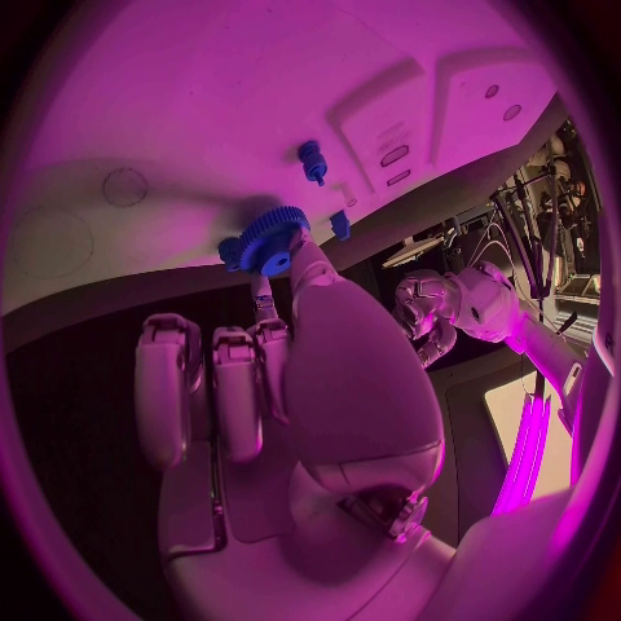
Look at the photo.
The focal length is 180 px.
Looking at this photo, what's the depth of the peg at (312, 162)? No need to be exact. Answer: 87 millimetres.
Estimate how far from the lens pixel (171, 174) is. No need to be exact. Answer: 62 millimetres.
Any idea how far the peg at (312, 162) is from pixel (440, 383)? No need to be exact. Answer: 3215 millimetres.
What's the range from the camera to pixel (316, 225)? No need to be exact. Answer: 202 millimetres.
How far back from the lens is pixel (440, 383)? No need to be exact. Answer: 2228 millimetres.
Give me the depth of pixel (261, 133). No need to be exact. Answer: 69 millimetres.
Distance from camera: which is greater, pixel (457, 360) or pixel (217, 219)? Answer: Pixel (457, 360).
